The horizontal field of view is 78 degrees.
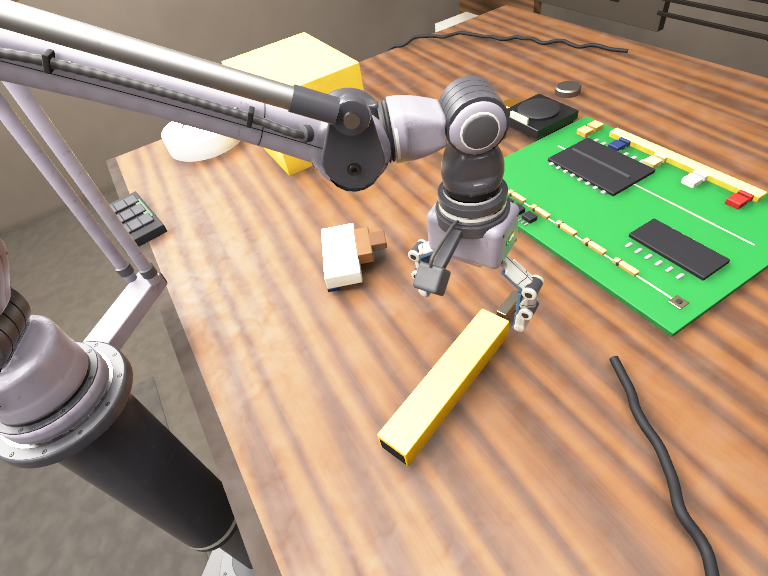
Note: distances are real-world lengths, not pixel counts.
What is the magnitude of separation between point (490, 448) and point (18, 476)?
1.674 meters

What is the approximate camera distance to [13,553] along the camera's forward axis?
4.466 ft

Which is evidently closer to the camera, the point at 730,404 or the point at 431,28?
the point at 730,404

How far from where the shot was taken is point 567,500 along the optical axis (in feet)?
1.724

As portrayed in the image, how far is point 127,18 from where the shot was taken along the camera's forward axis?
229.7 centimetres

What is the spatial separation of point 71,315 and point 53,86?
2.067m

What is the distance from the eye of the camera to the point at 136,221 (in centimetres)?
97.6

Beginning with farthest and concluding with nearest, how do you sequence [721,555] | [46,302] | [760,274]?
[46,302] > [760,274] > [721,555]

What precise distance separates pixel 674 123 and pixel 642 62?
0.999 feet

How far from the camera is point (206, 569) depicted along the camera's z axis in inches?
48.11

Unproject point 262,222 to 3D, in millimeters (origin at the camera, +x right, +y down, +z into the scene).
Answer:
(-246, -133, 958)

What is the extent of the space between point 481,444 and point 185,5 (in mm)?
2677

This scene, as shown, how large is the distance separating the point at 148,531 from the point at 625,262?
142.2 cm

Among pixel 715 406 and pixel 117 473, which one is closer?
pixel 715 406

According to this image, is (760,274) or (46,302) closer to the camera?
(760,274)

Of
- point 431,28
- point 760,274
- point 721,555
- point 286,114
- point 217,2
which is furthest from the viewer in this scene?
point 431,28

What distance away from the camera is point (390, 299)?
2.515 feet

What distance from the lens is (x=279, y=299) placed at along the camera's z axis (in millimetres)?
802

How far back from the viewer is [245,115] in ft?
1.082

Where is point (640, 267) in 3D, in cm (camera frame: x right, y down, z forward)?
(39.4, -3.2, 72.6)

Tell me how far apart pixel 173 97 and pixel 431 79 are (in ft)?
3.641

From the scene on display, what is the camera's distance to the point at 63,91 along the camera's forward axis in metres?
0.314

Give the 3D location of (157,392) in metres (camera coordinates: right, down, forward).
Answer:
(-0.806, 0.372, 1.679)
